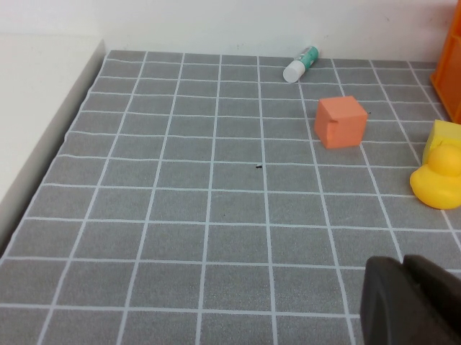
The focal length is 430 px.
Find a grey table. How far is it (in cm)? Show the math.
Position in the image: (181, 216)
Edges: (34, 198), (414, 198)
Size in the image = 414 - 34 = 380 px
Real size ≈ 33.8 cm
Distance = focal length × real size / size in the image = 430 × 33.8 / 380 = 38.2 cm
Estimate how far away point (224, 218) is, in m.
0.370
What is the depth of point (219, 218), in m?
0.370
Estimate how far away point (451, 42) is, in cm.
51.1
